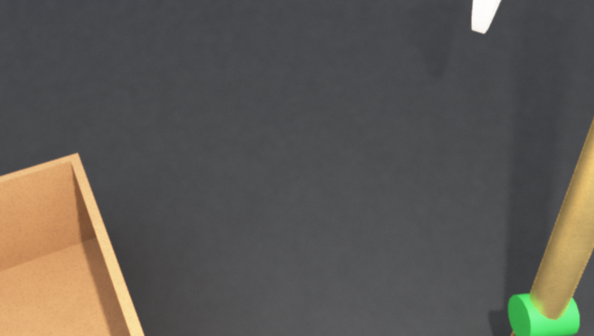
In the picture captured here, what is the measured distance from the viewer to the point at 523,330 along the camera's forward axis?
2.090ft

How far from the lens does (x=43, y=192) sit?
32.01 inches

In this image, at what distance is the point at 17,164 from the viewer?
1.050m

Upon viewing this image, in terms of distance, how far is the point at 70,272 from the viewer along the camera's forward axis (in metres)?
0.862

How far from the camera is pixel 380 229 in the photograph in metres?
0.929

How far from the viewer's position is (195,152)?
1.075 m

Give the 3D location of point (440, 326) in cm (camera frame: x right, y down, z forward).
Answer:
(20.5, 22.6, 79.4)

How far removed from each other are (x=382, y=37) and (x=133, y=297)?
891 mm

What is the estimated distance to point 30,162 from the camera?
3.461ft

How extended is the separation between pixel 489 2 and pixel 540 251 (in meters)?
0.420

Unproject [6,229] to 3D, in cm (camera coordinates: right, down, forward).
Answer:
(-43.0, 9.2, 82.2)

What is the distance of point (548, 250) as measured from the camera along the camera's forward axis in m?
0.587

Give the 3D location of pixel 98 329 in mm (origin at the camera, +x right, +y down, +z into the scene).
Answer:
(-282, 229, 788)

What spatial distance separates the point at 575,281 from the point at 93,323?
0.629 metres

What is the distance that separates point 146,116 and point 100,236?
503 mm

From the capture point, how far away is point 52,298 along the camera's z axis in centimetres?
82.6
